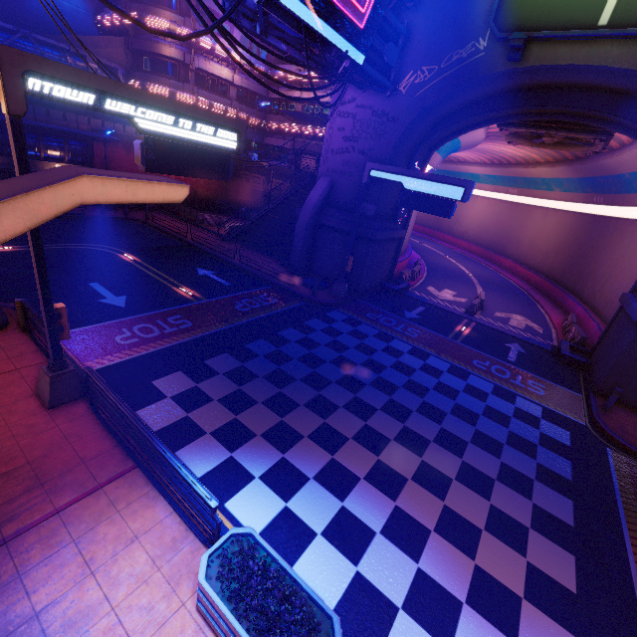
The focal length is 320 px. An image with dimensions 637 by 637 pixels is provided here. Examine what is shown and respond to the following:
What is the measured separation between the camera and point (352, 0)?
36.9 ft

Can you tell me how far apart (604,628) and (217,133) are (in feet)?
45.3

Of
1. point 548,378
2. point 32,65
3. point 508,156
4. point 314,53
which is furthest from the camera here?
point 508,156

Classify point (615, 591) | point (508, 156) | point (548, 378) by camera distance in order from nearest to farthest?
point (615, 591) → point (548, 378) → point (508, 156)

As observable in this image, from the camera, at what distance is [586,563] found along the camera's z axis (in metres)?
7.05

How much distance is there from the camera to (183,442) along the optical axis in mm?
7859

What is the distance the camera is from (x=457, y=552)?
264 inches

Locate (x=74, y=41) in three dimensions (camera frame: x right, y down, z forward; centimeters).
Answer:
(-1936, -2196, 2523)

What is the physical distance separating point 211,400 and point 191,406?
1.88 feet

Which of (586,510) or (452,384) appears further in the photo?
(452,384)

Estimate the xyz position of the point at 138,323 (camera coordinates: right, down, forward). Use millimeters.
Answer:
(-6936, 211, 12297)

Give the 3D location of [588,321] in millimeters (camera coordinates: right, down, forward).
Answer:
(18122, 234, 21359)

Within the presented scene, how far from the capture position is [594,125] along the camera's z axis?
629 inches

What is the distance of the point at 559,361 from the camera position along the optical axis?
16.9m

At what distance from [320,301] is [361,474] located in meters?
10.8

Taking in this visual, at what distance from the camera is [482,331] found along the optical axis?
18.7 meters

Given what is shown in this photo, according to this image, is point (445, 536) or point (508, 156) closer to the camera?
point (445, 536)

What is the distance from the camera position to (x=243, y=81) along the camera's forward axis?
3341cm

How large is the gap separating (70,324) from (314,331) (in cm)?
923

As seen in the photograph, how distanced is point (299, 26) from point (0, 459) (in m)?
15.5

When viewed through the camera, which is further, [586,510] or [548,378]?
[548,378]

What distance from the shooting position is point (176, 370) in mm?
10242

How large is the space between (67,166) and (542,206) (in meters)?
44.1
